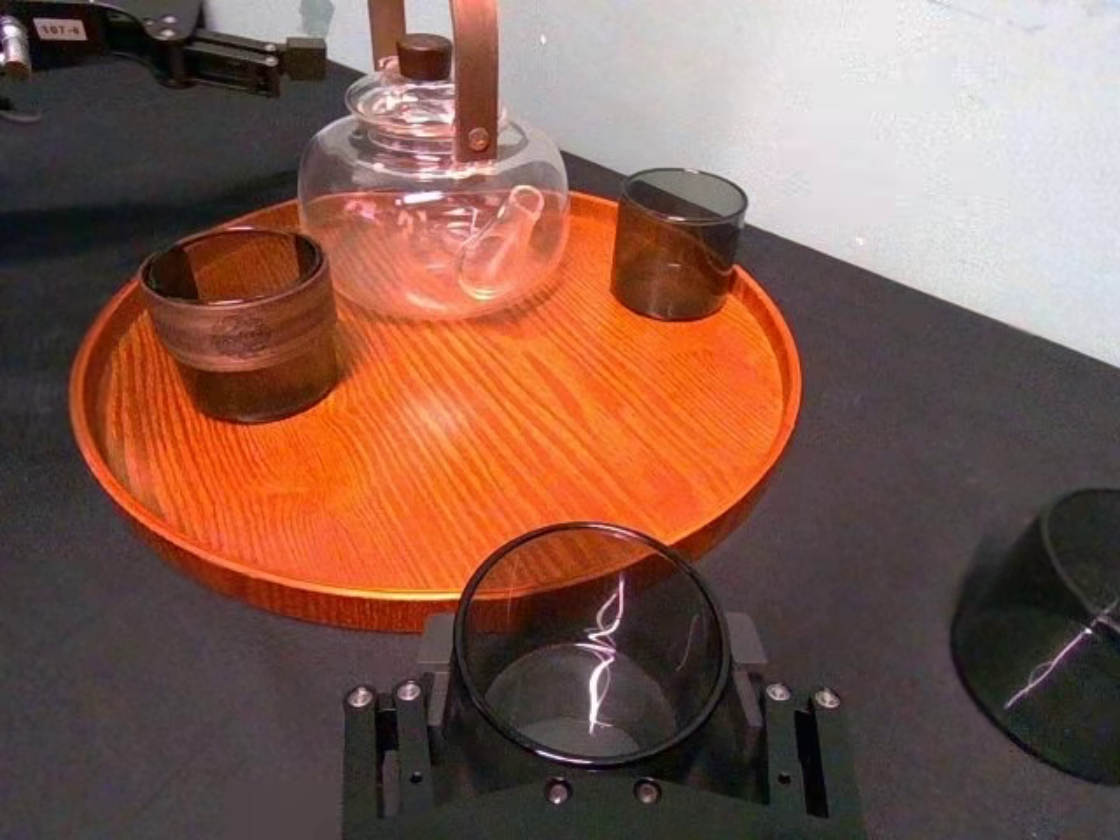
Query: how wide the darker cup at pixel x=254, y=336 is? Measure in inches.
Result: The width across the darker cup at pixel x=254, y=336 works out to 2.5 inches.
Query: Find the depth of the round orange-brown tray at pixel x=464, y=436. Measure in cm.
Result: The depth of the round orange-brown tray at pixel x=464, y=436 is 29.1 centimetres.
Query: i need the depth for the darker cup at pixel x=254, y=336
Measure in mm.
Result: The darker cup at pixel x=254, y=336 sits 258 millimetres from the camera.
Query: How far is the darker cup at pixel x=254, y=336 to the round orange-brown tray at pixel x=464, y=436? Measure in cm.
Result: The straight-line distance between the darker cup at pixel x=254, y=336 and the round orange-brown tray at pixel x=464, y=436 is 9.0 centimetres.
